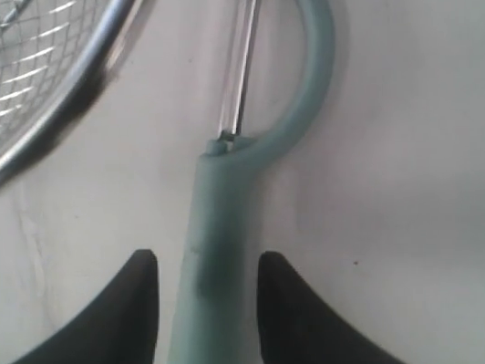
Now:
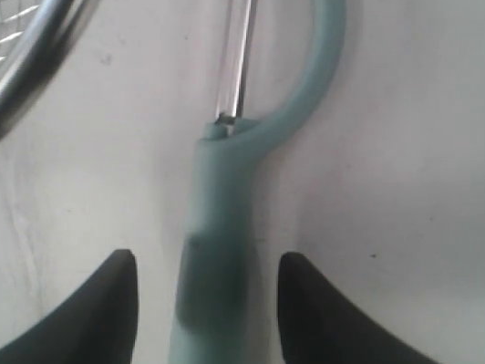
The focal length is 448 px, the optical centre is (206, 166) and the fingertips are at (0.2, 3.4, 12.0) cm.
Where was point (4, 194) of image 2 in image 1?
[14, 201]
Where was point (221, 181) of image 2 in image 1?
[222, 193]
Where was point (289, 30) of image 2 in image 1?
[284, 57]
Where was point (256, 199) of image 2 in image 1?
[253, 209]
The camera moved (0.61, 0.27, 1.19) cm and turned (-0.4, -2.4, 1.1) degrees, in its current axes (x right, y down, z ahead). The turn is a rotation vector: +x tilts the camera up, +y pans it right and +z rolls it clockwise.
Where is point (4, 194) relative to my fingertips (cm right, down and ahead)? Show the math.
In image 1: (14, 201)
Lens distortion: small
With the camera's turn undone = (14, 201) rotated by (0.4, 2.4, -1.1) degrees = (37, 201)
Disparity in x = 37 − 4 = 33 px
Pixels from centre = 37 − 206 = -169 px
Depth = (focal length × move right − pixels from centre × move ahead) / disparity = (448 × 0.61 − (-169) × 1.19) / 33 = (273.28 − (-201.11)) / 33 = 474.39 / 33 = 14.4 cm
Right of the camera = (x − centre x) × depth / focal length = (4 − 206) × 14.4 / 448 = -6.5 cm
Down from the camera = (y − centre y) × depth / focal length = (194 − 166) × 14.4 / 448 = 0.9 cm
From the fingertips = (right, down, depth) − fingertips = (-6.5, 0.9, 14.4) − (0.2, 3.4, 12.0) = (-6.7, -2.5, 2.4) cm
Between the fingers? no
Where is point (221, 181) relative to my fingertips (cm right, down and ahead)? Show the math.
In image 1: (222, 193)
Lens distortion: small
With the camera's turn undone = (222, 193) rotated by (0.4, 2.4, -1.1) degrees = (241, 189)
Disparity in x = 241 − 221 = 20 px
Pixels from centre = 241 − 206 = 35 px
Depth = (focal length × move right − pixels from centre × move ahead) / disparity = (448 × 0.61 − 35 × 1.19) / 20 = (273.28 − 41.65) / 20 = 231.63 / 20 = 11.6 cm
Right of the camera = (x − centre x) × depth / focal length = (221 − 206) × 11.6 / 448 = 0.4 cm
Down from the camera = (y − centre y) × depth / focal length = (181 − 166) × 11.6 / 448 = 0.4 cm
From the fingertips = (right, down, depth) − fingertips = (0.4, 0.4, 11.6) − (0.2, 3.4, 12.0) = (0.2, -3.0, -0.4) cm
Between the fingers? no
